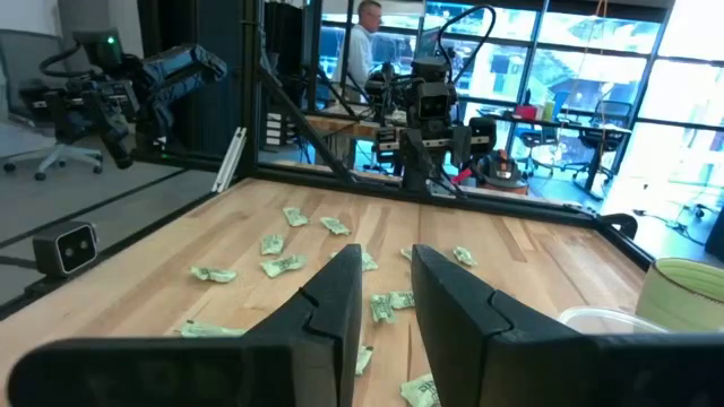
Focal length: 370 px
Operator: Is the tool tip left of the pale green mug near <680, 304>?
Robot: yes
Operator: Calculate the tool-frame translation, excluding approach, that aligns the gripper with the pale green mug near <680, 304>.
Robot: 257 mm to the right, 133 mm down
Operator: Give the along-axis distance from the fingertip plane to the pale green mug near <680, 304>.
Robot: 161 mm
